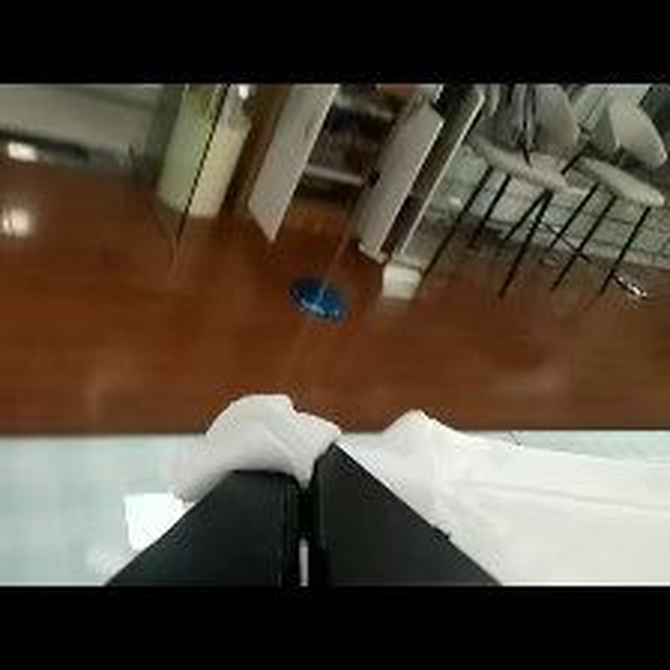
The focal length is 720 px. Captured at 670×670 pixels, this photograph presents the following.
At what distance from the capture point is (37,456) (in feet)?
2.50

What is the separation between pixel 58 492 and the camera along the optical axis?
737mm

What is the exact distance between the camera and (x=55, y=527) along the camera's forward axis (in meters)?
0.70

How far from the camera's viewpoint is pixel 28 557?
66.8 centimetres

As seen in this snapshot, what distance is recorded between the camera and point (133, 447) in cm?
82.4

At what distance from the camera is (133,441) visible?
832 mm

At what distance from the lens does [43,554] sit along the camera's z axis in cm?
67.7

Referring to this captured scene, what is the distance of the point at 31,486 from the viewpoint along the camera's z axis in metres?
0.73

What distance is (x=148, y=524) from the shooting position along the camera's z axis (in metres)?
0.75
